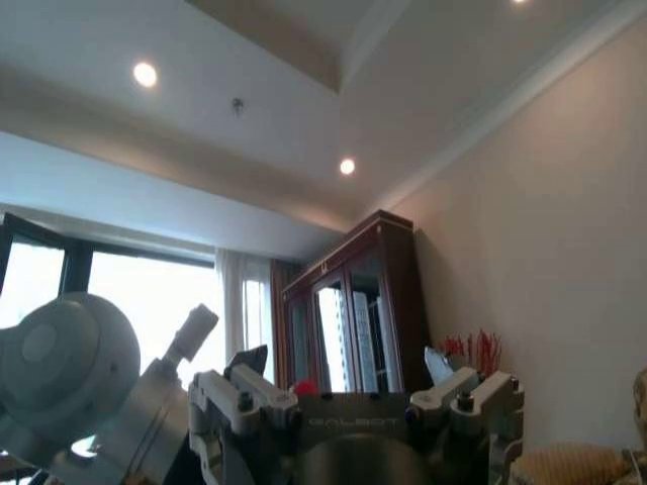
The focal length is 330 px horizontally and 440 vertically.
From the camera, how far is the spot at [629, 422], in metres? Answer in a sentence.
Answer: From the lens, the spot at [629, 422] is about 1.60 m away.
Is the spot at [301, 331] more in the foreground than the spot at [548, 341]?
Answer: no
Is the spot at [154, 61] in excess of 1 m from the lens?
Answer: yes
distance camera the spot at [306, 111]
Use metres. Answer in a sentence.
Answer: The spot at [306, 111] has a depth from the camera of 2.29 m.
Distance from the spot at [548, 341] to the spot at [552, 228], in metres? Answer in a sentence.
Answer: The estimated distance from the spot at [548, 341] to the spot at [552, 228] is 0.51 m.
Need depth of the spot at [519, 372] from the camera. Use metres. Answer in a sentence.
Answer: The distance between the lens and the spot at [519, 372] is 1.96 m.
